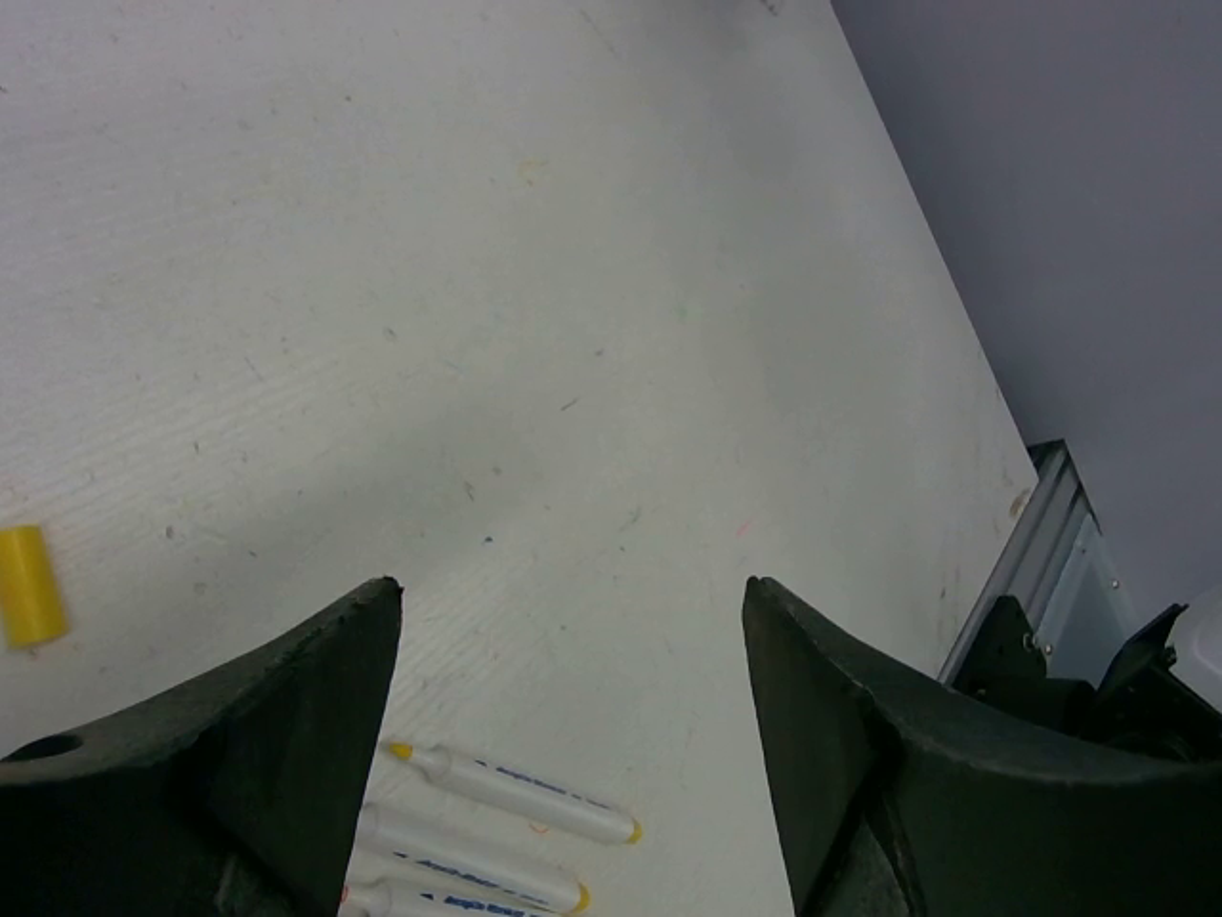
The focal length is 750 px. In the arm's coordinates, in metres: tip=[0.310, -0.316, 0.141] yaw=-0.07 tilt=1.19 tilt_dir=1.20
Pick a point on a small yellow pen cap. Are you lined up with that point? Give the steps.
Small yellow pen cap: pixel (31, 606)
Where the gripper would land if lowered straight down: (359, 614)
Gap right in the image ≈ -0.088 m
Gap up in the image ≈ -0.001 m
Image right, in the arm's axes = (cos(yaw), sin(yaw)) = (cos(-0.07), sin(-0.07)) = (0.998, -0.070)
Image up, in the arm's axes = (-sin(yaw), cos(yaw)) = (0.070, 0.998)
Move = gap right × image right + gap up × image up = -0.088 × (0.998, -0.070) + (-0.001) × (0.070, 0.998) = (-0.088, 0.005) m
Target = tip + move = (0.310, -0.316) + (-0.088, 0.005) = (0.222, -0.311) m
Distance to move = √((-0.088)² + 0.005²) = 0.088 m
Lined up (within 0.02 m)? 0.088 ≥ 0.02, so no
